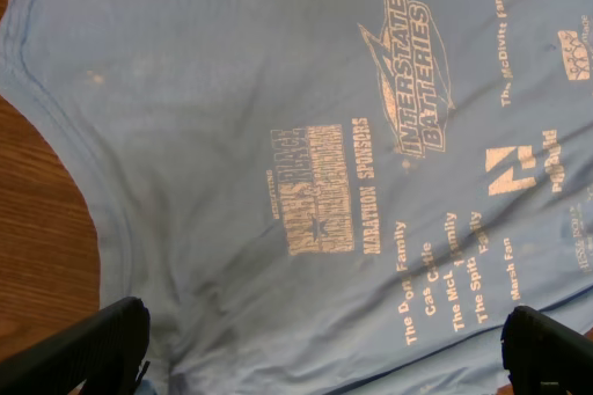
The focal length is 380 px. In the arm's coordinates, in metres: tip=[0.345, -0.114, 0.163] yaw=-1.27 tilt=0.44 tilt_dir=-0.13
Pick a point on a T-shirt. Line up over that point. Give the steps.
T-shirt: at (378, 158)
Going straight down, the gripper lands at: (281, 221)
Error right in the image ≈ 0.068 m
Error up in the image ≈ 0.044 m
Image right, in the arm's axes = (cos(yaw), sin(yaw)) = (cos(-1.27), sin(-1.27)) = (0.296, -0.955)
Image up, in the arm's axes = (-sin(yaw), cos(yaw)) = (0.955, 0.296)
Move = error right × image right + error up × image up = 0.068 × (0.296, -0.955) + 0.044 × (0.955, 0.296) = (0.062, -0.052) m
Goal = tip + move = (0.345, -0.114) + (0.062, -0.052) = (0.407, -0.166) m
Distance to move = √(0.062² + (-0.052)²) = 0.081 m
Lined up before the move (within 0.02 m)? 0.081 ≥ 0.02, so no
